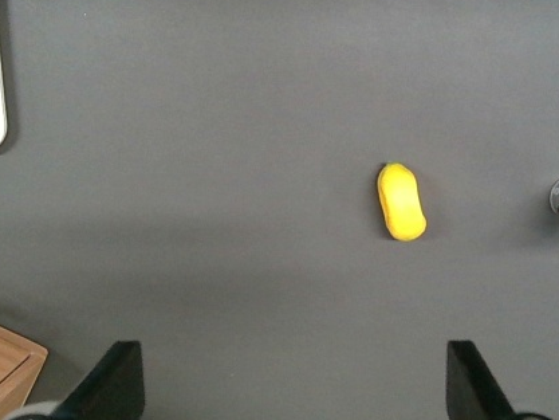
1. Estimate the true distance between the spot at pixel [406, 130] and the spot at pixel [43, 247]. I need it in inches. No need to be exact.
Just about 17 in.
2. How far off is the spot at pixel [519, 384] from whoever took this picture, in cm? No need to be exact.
Roughly 63 cm.
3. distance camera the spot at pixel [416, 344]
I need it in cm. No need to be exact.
Maybe 63 cm.
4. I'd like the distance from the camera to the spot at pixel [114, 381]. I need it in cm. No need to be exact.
I'd estimate 13 cm.
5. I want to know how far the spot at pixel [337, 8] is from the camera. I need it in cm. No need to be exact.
Around 53 cm.
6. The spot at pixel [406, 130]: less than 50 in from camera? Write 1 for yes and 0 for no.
1
